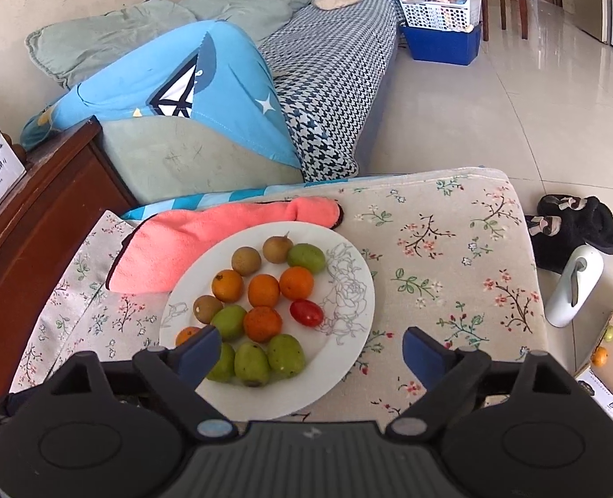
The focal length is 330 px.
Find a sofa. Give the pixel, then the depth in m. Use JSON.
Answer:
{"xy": [316, 66], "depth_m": 0.614}

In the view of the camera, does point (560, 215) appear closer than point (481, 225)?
No

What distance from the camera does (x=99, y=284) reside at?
0.404m

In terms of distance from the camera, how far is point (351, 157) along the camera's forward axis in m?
0.602

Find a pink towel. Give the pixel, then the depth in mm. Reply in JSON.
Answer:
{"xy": [210, 239], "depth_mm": 363}

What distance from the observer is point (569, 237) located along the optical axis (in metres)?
0.500

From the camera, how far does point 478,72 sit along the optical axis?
1.248m

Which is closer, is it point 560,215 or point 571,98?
point 560,215

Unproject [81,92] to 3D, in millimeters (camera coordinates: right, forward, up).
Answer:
(-362, 397, 253)

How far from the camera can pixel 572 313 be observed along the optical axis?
42.9cm

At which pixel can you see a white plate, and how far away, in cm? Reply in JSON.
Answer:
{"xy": [351, 266], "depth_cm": 28.7}

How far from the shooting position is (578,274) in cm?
37.5

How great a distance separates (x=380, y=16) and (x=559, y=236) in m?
1.070

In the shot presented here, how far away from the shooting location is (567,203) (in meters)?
0.564

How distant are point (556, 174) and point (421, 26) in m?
1.057

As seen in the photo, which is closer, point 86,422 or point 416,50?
point 86,422

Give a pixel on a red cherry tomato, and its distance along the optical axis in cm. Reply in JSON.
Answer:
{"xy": [306, 312], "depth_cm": 25.9}

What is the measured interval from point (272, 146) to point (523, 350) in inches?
14.05

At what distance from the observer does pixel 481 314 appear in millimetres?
237

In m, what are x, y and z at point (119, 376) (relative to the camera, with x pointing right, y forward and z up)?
(-0.052, 0.076, -0.035)

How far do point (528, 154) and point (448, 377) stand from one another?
1019 mm
